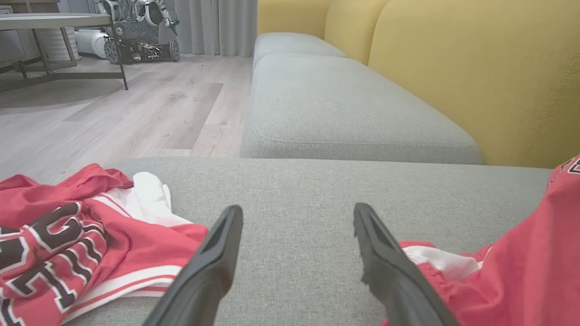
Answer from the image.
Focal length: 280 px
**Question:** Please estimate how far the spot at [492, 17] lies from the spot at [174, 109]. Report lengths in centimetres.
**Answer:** 156.9 cm

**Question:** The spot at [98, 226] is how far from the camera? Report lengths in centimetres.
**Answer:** 23.7 cm

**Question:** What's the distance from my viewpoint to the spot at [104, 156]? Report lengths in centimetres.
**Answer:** 117.2 cm

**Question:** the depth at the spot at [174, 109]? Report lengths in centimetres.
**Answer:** 172.5 cm

